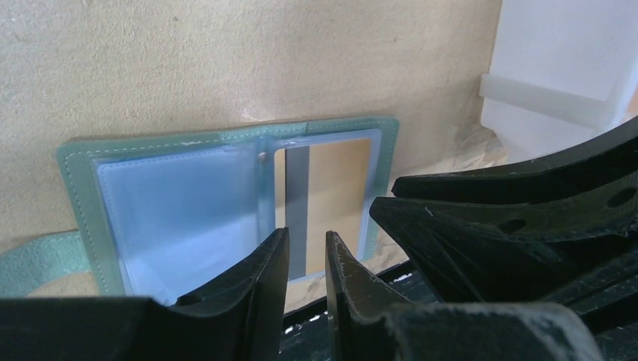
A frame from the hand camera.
depth from camera for the spot at (493, 213)
Roughly is fine. 13 cm
Depth of the spot at (614, 341) from the viewer? Roughly is fine. 10 cm
I'm wondering how far the spot at (254, 145) is from the spot at (349, 198). Roughly is fine. 7 cm
Which of the spot at (342, 95) and the spot at (349, 198) is at the front, depth-wise? the spot at (342, 95)
